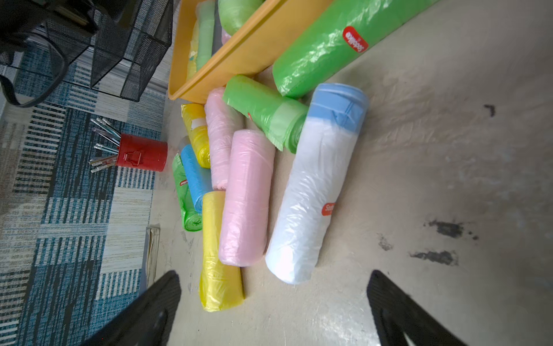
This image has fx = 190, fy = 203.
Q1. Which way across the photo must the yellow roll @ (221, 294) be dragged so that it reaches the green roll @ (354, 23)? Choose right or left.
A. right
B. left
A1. A

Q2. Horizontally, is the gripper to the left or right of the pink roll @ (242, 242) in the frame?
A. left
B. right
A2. B

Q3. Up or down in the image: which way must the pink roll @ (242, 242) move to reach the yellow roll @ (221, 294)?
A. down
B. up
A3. A

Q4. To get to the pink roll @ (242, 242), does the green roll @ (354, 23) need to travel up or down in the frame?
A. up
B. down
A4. B

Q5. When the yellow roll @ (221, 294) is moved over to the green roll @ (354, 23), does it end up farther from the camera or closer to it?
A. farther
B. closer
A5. B

